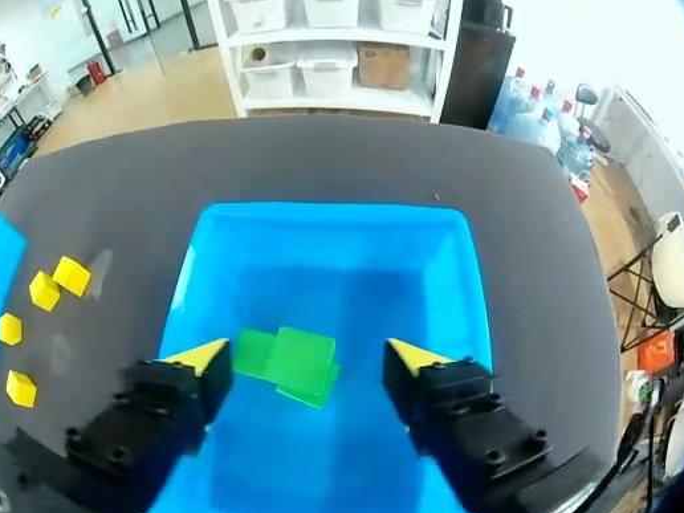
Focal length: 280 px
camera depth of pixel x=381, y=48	111.2 centimeters
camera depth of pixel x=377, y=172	27.7 centimeters
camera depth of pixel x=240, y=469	14.4 centimeters
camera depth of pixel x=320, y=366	14.5 centimeters
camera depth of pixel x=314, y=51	117.4 centimeters
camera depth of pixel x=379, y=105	129.3 centimeters
